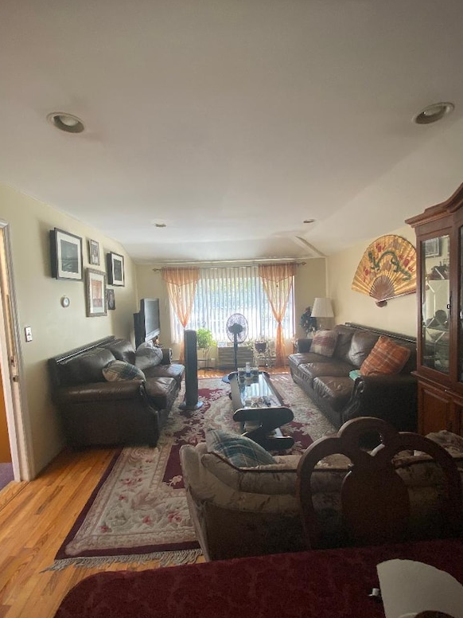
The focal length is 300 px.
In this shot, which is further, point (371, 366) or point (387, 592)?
point (371, 366)

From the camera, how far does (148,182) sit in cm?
243

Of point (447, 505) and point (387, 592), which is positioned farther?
point (447, 505)

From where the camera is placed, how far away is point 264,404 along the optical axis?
111 inches

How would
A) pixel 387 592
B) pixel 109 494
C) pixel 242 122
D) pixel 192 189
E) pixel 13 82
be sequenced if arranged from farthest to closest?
1. pixel 192 189
2. pixel 109 494
3. pixel 242 122
4. pixel 13 82
5. pixel 387 592

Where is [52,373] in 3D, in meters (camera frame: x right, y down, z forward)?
(-1.63, 0.59, 2.70)

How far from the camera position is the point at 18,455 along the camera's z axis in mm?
2334

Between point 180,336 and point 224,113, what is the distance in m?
4.87

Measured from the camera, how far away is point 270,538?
971mm

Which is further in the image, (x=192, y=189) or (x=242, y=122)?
(x=192, y=189)

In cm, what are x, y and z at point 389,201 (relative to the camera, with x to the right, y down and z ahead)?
(154, -103, 296)

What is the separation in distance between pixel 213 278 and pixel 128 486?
14.0 ft

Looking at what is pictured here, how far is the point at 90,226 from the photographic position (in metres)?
3.74

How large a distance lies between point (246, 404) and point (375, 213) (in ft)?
8.19

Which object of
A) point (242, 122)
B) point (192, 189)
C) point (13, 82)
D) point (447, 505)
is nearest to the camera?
point (447, 505)

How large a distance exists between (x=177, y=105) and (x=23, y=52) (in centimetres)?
61

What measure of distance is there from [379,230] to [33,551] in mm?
4424

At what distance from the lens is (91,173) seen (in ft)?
7.21

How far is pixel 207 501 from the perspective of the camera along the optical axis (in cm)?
100

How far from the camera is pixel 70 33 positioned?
1.05 metres

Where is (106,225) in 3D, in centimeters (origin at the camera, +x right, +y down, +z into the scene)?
(-157, -103, 379)

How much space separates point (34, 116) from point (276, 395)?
2.82m

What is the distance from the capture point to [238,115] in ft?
5.14
